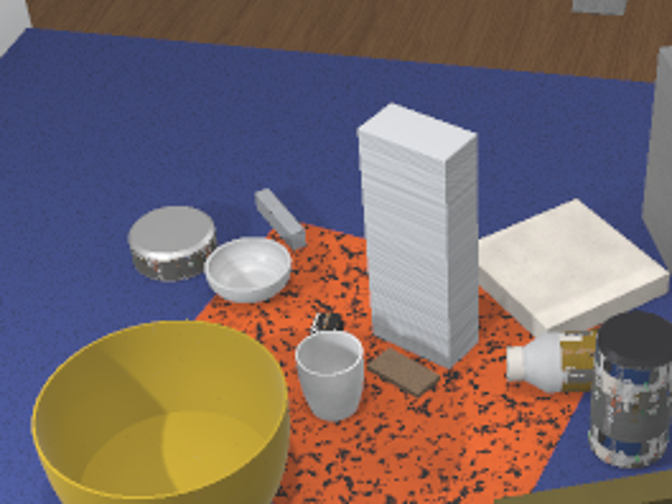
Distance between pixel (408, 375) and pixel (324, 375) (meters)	0.10 meters
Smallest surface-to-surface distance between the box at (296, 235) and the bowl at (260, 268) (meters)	0.03 meters
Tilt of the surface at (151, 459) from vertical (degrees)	90 deg
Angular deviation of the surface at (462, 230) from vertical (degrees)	0 deg
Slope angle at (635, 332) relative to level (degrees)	0 deg
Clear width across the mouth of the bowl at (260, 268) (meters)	0.08 meters
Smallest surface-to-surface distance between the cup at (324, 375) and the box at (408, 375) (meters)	0.03 meters
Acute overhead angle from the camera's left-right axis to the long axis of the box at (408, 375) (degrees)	43 deg
